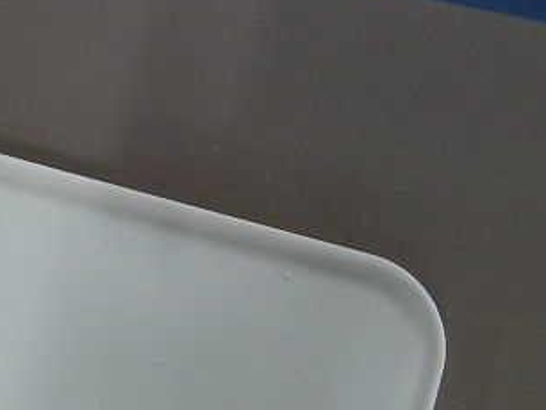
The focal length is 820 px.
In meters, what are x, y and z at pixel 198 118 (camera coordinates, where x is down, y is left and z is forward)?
(-0.036, 0.031, 0.340)

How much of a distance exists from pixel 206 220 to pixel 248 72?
0.064 metres

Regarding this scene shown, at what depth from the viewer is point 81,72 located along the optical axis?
342 mm

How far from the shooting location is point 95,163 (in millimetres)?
340

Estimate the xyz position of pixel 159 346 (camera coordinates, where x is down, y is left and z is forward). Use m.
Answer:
(0.058, 0.046, 0.333)

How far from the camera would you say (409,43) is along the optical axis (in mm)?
340

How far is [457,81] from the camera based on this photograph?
0.339 metres

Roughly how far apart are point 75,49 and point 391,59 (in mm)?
131

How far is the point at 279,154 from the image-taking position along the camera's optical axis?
33.9 centimetres

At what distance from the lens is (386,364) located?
1.084 feet

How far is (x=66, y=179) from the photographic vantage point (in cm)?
33.5

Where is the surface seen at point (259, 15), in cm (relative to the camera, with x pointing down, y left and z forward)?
(-7.9, 0.6, 34.2)

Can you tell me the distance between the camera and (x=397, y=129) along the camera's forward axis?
33.9cm

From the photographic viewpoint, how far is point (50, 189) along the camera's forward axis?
0.336 metres

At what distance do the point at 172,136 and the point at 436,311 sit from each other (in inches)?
4.92

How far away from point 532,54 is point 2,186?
0.222 m

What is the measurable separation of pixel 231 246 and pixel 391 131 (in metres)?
0.080

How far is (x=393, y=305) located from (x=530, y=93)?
0.100 m
